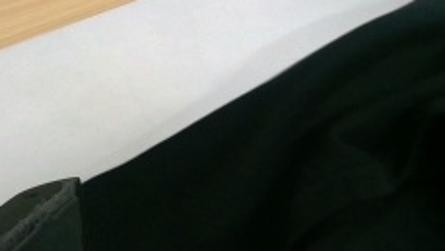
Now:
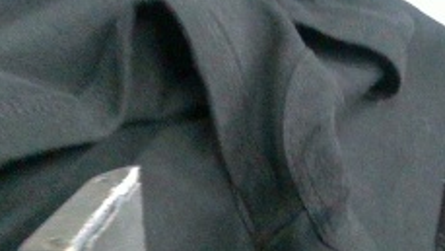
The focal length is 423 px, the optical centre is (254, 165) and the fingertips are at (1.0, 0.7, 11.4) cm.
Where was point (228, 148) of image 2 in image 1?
out of view
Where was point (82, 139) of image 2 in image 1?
[382, 191]
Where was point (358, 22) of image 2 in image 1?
out of view
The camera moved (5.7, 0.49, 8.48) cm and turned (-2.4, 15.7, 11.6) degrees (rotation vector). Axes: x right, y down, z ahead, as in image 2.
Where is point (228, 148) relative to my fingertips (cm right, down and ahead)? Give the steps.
Same point in image 1: out of view, so can't triangulate
Depth ≈ 15.3 cm
Right of the camera = (x - centre x) · depth / focal length = (228 - 254) · 15.3 / 423 = -0.9 cm
Down from the camera = (y - centre y) · depth / focal length = (148 - 165) · 15.3 / 423 = -0.6 cm
From the fingertips = (right, down, depth) - fingertips = (-0.9, -0.6, 15.3) - (1.0, 0.7, 11.4) = (-1.9, -1.3, 3.9) cm
Between the fingers? no
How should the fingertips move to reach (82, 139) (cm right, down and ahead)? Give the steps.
Same point in image 1: (382, 191)
Lens distortion: small
Without the rotation = (382, 191) rotated by (2.4, -15.7, -11.6) degrees = (264, 159)
Parallax in x = 264 - 82 = 182 px
Pixels from centre = 264 - 254 = 10 px
Depth = (focal length · move right - pixels from centre · move ahead) / parallax = (423 · 5.7 - 10 · 8.48) / 182 = (2411.1 - 84.8) / 182 = 2326.3 / 182 = 12.8 cm
Right of the camera = (x - centre x) · depth / focal length = (82 - 254) · 12.8 / 423 = -5.2 cm
Down from the camera = (y - centre y) · depth / focal length = (139 - 165) · 12.8 / 423 = -0.8 cm
From the fingertips = (right, down, depth) - fingertips = (-5.2, -0.8, 12.8) - (1.0, 0.7, 11.4) = (-6.2, -1.5, 1.4) cm
Between the fingers? no
